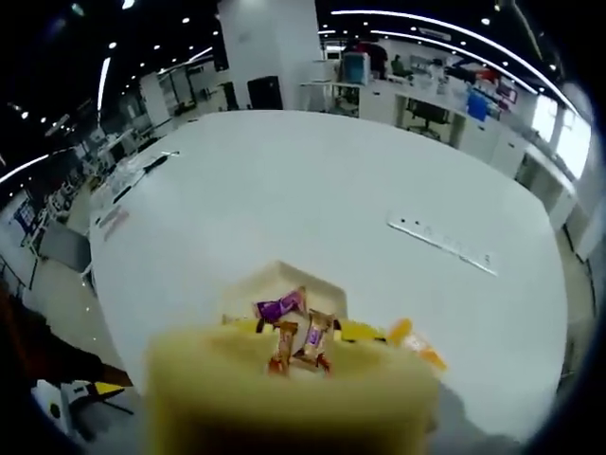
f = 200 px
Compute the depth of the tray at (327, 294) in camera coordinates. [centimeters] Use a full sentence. In camera coordinates, the tray at (327, 294) has a depth of 27.8 cm.
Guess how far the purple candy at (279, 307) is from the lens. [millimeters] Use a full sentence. Seen from the camera, the purple candy at (279, 307) lies at a depth of 264 mm.
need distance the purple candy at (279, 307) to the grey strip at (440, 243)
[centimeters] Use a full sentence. Between the purple candy at (279, 307) and the grey strip at (440, 243), the distance is 32.9 cm.
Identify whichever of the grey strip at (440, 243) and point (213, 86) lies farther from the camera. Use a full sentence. Of the grey strip at (440, 243) and point (213, 86), the more distant from the viewpoint is point (213, 86).
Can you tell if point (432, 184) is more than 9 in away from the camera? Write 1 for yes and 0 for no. 1
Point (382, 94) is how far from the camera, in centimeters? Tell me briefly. The range from the camera to point (382, 94) is 158.4 cm.
